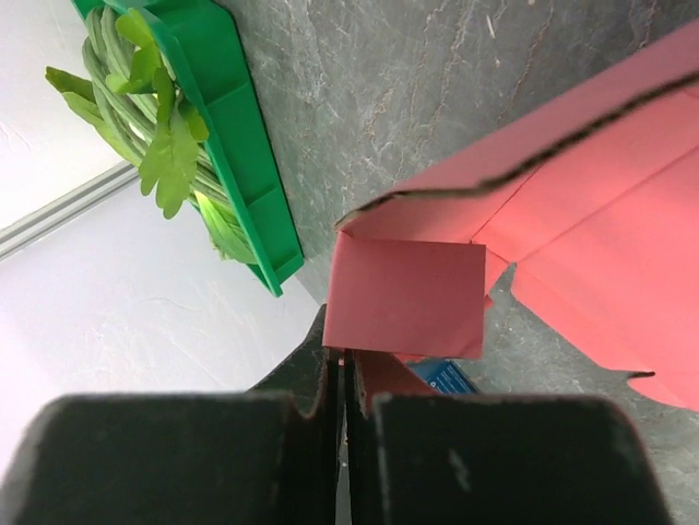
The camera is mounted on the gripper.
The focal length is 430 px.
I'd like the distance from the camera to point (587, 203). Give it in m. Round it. 0.15 m.
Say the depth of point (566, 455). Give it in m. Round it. 0.03 m.
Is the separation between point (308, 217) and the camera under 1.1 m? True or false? True.
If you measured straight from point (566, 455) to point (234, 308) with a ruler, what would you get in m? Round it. 0.74 m.
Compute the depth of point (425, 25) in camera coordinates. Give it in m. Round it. 0.18 m.
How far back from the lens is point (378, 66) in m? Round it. 0.22 m.
